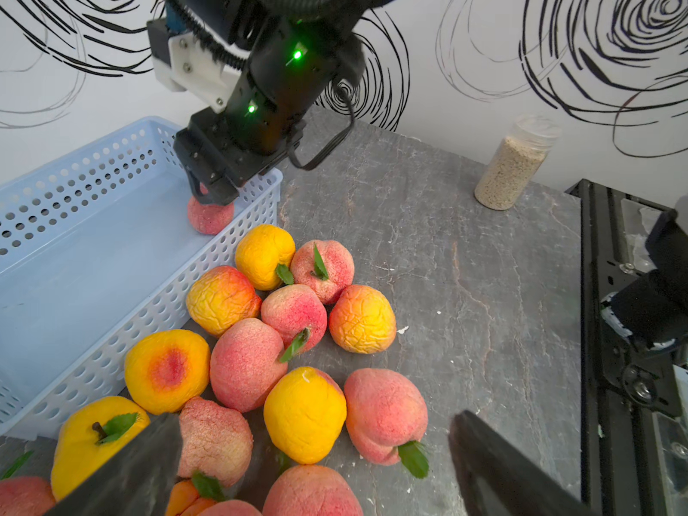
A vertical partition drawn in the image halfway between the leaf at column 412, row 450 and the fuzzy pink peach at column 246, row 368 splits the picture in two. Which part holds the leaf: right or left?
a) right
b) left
a)

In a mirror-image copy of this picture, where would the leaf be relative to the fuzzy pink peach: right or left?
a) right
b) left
b)

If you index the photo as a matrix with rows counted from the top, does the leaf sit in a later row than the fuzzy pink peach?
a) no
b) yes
b)

